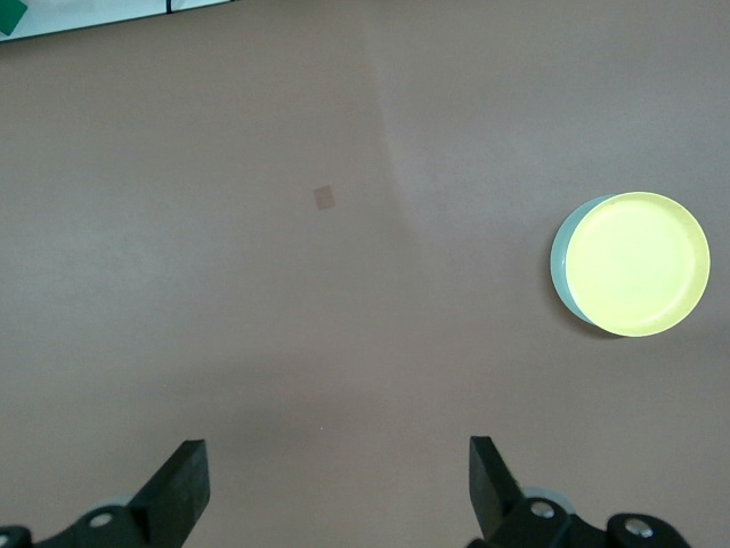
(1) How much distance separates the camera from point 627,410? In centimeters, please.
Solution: 60.2 centimeters.
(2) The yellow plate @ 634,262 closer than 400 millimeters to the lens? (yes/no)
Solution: No.
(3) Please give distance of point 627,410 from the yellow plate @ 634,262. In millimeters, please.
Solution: 204 millimeters.
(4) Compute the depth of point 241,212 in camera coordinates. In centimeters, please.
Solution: 60.4 centimeters.
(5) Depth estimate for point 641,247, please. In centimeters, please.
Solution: 57.8 centimeters.
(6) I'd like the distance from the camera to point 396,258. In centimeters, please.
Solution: 60.1 centimeters.
